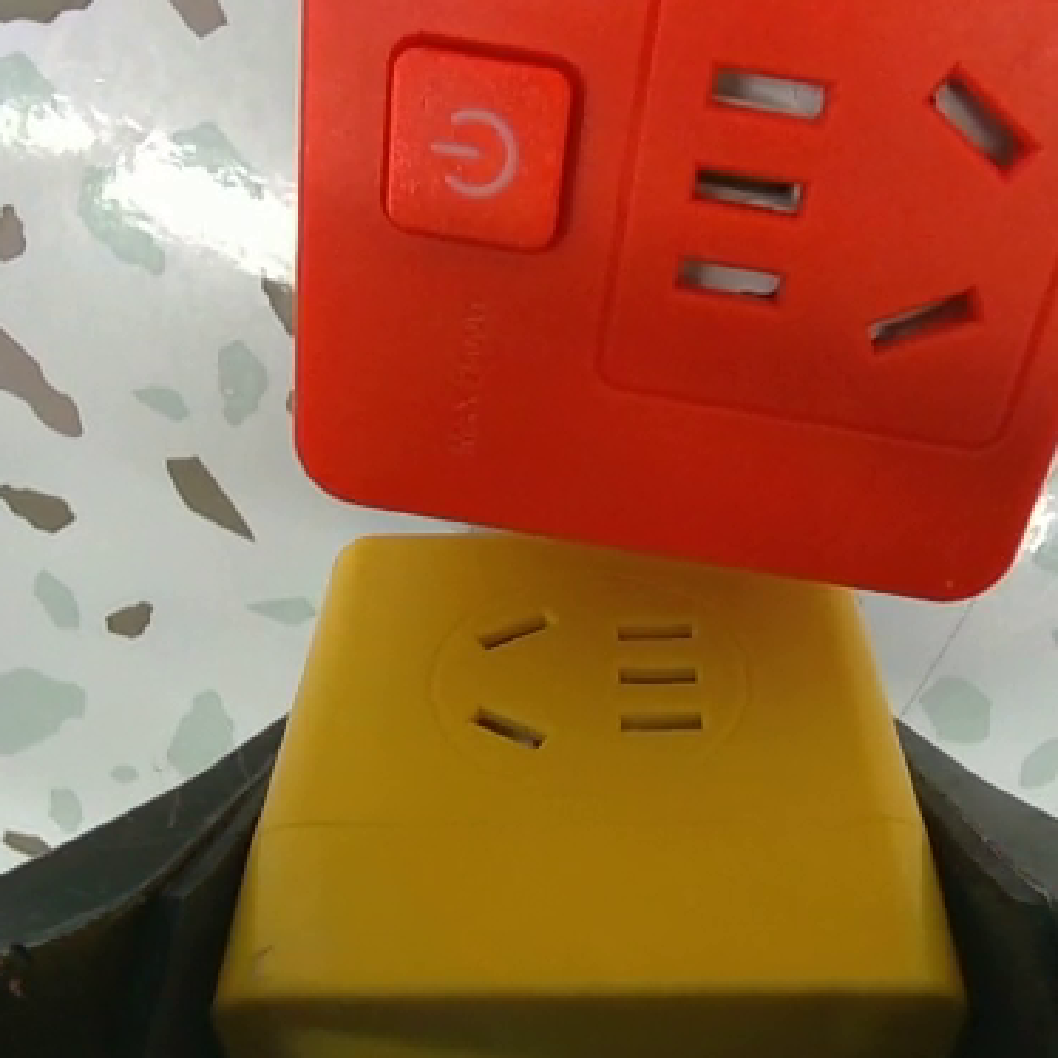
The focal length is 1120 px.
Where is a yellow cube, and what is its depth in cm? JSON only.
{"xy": [591, 965], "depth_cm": 8.6}
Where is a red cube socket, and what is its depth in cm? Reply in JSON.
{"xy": [724, 199], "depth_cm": 7.9}
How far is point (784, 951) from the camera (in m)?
0.087
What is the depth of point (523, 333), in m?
0.083
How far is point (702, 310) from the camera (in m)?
0.081
